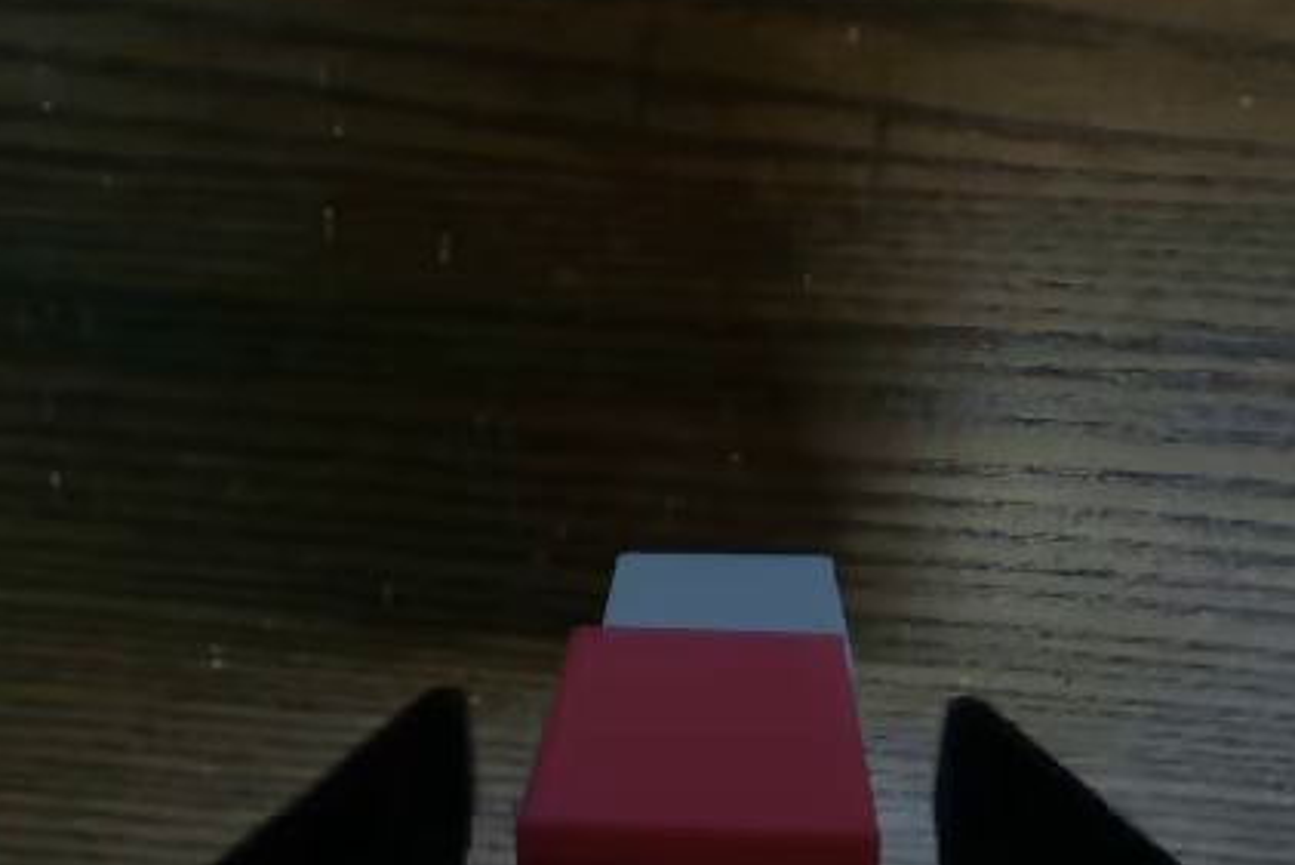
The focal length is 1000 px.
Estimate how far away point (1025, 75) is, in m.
0.104
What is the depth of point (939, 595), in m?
0.120
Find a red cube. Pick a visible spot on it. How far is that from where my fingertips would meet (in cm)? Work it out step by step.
Where the fingertips would meet: at (694, 756), depth ~ 9.6 cm
Red cube: at (696, 835), depth ~ 6.8 cm
Forward = object depth - fingertip depth = 6.8 - 9.6 = -2.8 cm
Right of the fingertips ~ 0.0 cm
Down from the fingertips ~ -0.5 cm
Straight-line distance = sqrt(forward**2 + right**2 + down**2) = sqrt((-2.8)**2 + 0.0**2 + (-0.5)**2) = 2.8 cm
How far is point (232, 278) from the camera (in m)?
0.112
